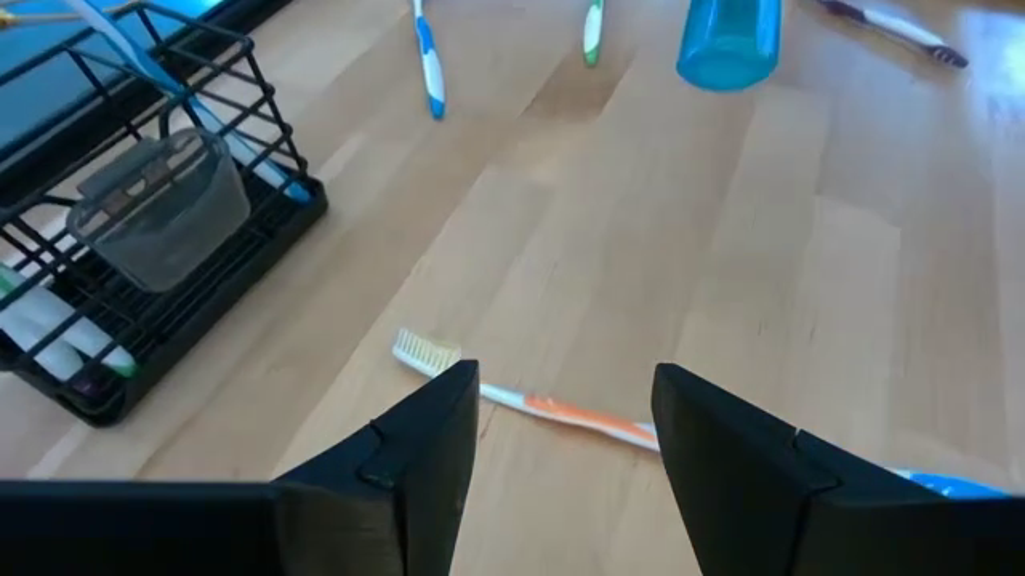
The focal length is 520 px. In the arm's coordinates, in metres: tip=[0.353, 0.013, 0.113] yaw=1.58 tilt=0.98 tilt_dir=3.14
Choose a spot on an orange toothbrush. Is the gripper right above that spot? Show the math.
Orange toothbrush: at (553, 410)
Where the gripper would land: (537, 520)
Offset right in the image ≈ 0.007 m
Offset up in the image ≈ 0.045 m
Image right, in the arm's axes = (cos(yaw), sin(yaw)) = (cos(1.58), sin(1.58)) = (-0.009, 1.000)
Image up, in the arm's axes = (-sin(yaw), cos(yaw)) = (-1.000, -0.009)
Move = offset right × image right + offset up × image up = 0.007 × (-0.009, 1.000) + 0.045 × (-1.000, -0.009) = (-0.045, 0.007) m
Target = tip + move = (0.353, 0.013) + (-0.045, 0.007) = (0.308, 0.020) m
Length of the move = √((-0.045)² + 0.007²) = 0.046 m
Lined up (within 0.02 m)? 0.046 ≥ 0.02, so no
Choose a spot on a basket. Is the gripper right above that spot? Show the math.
Basket: at (241, 253)
Where the gripper would land: (537, 520)
Offset right in the image ≈ -0.155 m
Offset up in the image ≈ 0.128 m
Image right, in the arm's axes = (cos(yaw), sin(yaw)) = (cos(1.58), sin(1.58)) = (-0.009, 1.000)
Image up, in the arm's axes = (-sin(yaw), cos(yaw)) = (-1.000, -0.009)
Move = offset right × image right + offset up × image up = -0.155 × (-0.009, 1.000) + 0.128 × (-1.000, -0.009) = (-0.127, -0.156) m
Target = tip + move = (0.353, 0.013) + (-0.127, -0.156) = (0.226, -0.143) m
Length of the move = √((-0.127)² + (-0.156)²) = 0.201 m
Lined up (within 0.02 m)? 0.201 ≥ 0.02, so no
